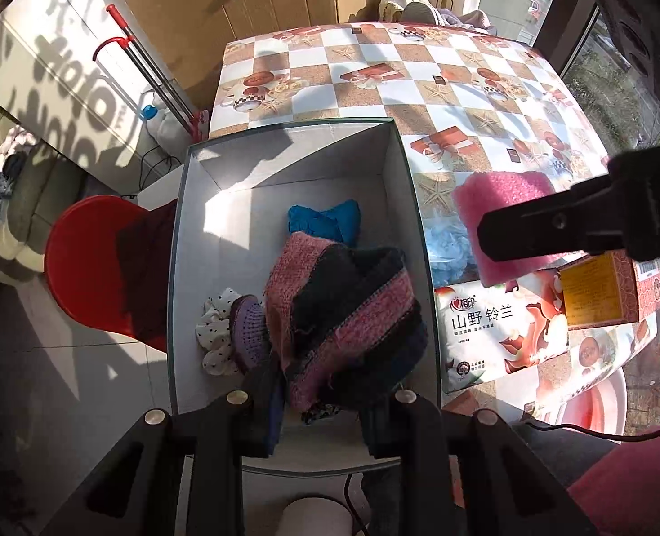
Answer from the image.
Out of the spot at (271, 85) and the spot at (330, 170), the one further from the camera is the spot at (271, 85).
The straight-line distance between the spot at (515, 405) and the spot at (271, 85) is 568mm.
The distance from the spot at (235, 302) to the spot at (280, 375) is 146mm.
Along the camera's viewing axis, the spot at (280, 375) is 88mm out.
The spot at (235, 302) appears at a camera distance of 220mm.
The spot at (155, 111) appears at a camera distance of 822mm.
